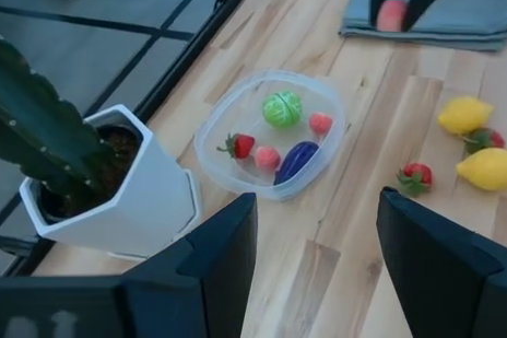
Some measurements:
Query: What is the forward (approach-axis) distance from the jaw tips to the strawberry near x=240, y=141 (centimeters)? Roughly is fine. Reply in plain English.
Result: The axial distance from the jaws to the strawberry near x=240, y=141 is 33 centimeters.
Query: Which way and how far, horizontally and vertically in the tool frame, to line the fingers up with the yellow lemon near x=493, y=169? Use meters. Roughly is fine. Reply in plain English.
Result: The sideways and vertical offset from the gripper's axis to the yellow lemon near x=493, y=169 is 0.20 meters to the right and 0.09 meters down.
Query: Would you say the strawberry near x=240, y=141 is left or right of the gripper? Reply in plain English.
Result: To bring the tool in line with the strawberry near x=240, y=141, nudge it left.
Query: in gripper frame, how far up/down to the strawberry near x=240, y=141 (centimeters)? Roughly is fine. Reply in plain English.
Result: The up/down offset of the strawberry near x=240, y=141 from the tool axis, in the end effector's frame, is 9 centimeters down.
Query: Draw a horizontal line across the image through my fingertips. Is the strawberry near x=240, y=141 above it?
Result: Yes.
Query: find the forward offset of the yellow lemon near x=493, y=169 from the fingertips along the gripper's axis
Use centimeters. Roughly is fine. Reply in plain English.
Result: The forward distance from the fingertips along the tool axis to the yellow lemon near x=493, y=169 is 22 centimeters.
